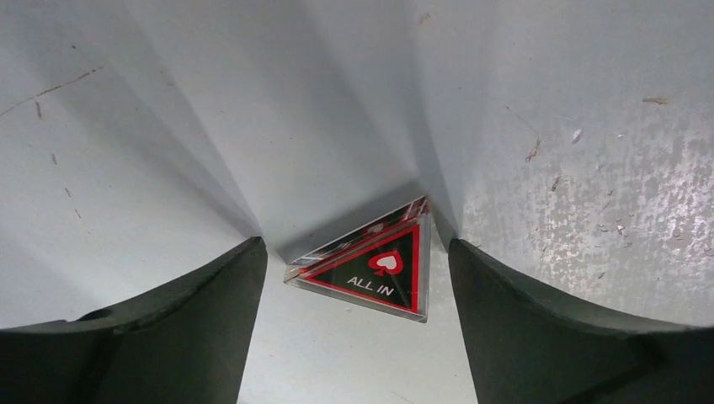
Question: Range to the black triangle at (348, 275)? Report lengths in inches. Roughly is fine.
Answer: 6

